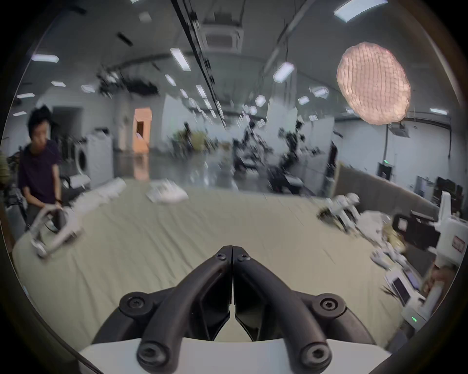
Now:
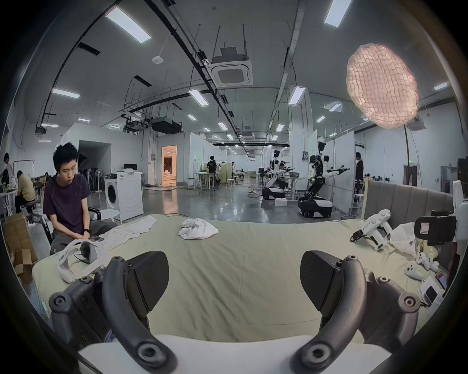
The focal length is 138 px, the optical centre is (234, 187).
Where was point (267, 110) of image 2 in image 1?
[251, 82]
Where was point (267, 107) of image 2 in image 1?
[250, 79]
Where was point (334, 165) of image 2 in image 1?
[308, 146]
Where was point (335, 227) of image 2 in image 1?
[302, 202]
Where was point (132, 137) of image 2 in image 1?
[105, 100]
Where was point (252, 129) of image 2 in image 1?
[231, 98]
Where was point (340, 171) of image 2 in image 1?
[313, 152]
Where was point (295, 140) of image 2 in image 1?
[273, 115]
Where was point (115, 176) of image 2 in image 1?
[86, 141]
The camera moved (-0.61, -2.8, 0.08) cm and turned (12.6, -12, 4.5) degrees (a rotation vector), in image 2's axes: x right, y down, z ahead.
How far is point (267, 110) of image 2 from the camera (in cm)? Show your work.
In image 1: (251, 82)
Lens distortion: too large to triangulate
Estimated depth ~ 665.5 cm
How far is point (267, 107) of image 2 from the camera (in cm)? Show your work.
In image 1: (250, 79)
Lens distortion: too large to triangulate
Estimated depth ~ 636.9 cm
